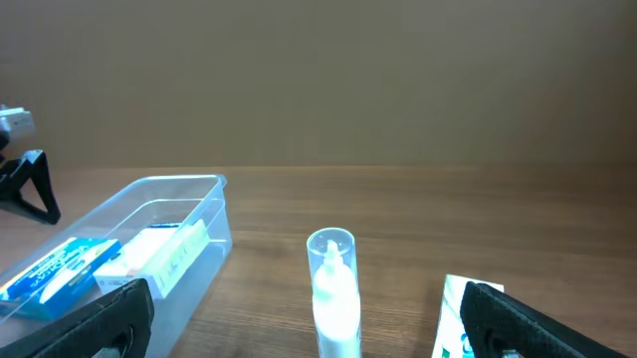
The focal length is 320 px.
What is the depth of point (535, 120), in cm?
51.3
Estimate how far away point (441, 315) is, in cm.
28.5
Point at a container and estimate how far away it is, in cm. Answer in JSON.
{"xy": [182, 199], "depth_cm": 41.8}
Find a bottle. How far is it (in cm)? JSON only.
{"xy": [341, 286], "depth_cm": 19.2}
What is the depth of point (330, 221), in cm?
45.8
